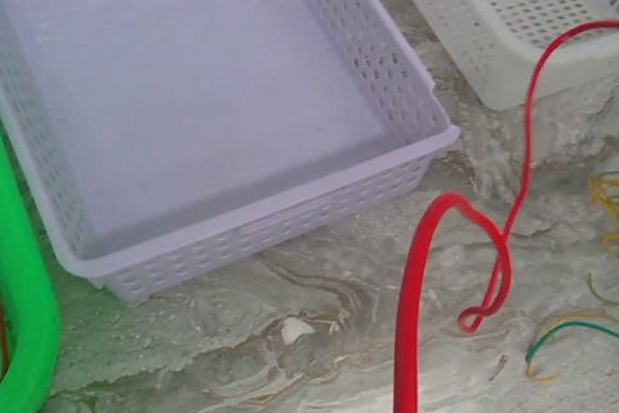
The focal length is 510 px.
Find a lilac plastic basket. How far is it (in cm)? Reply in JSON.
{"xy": [197, 119], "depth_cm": 39.9}
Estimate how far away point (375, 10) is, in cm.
36.9
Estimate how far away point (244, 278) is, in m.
0.359
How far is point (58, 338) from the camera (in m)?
0.237
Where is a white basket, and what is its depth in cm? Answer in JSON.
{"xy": [493, 20], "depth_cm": 35.1}
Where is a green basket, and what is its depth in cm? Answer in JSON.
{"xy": [9, 287], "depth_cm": 24.0}
